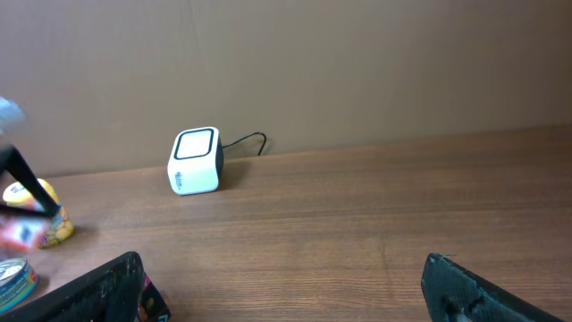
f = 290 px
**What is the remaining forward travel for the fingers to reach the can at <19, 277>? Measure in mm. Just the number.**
188

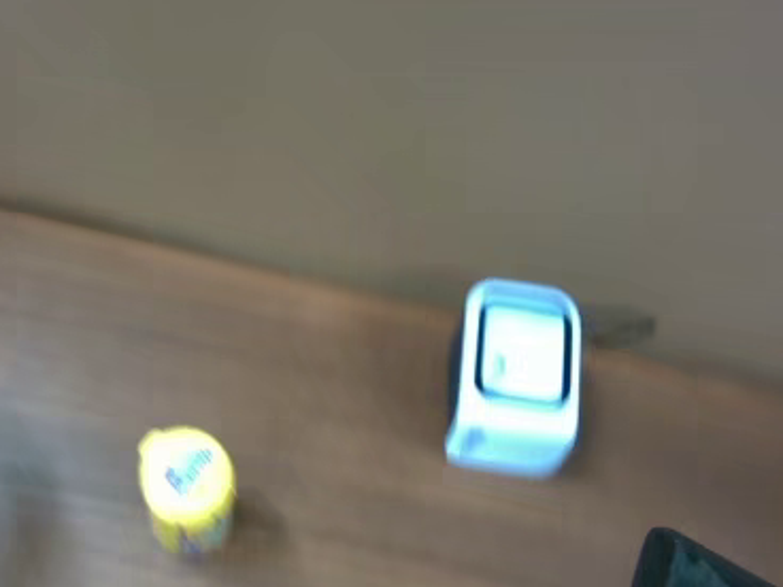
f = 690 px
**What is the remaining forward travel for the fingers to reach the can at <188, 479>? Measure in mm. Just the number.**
260

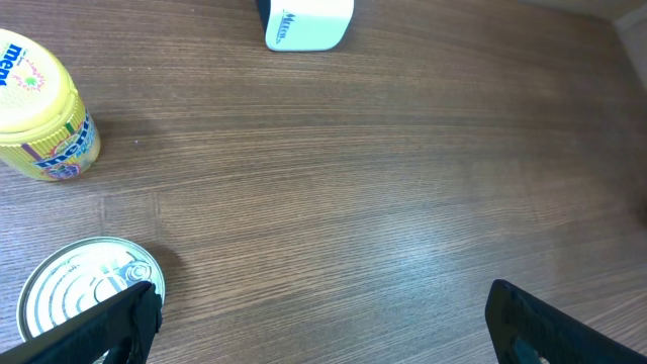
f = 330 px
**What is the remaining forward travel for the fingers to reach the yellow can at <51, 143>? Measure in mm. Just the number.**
102

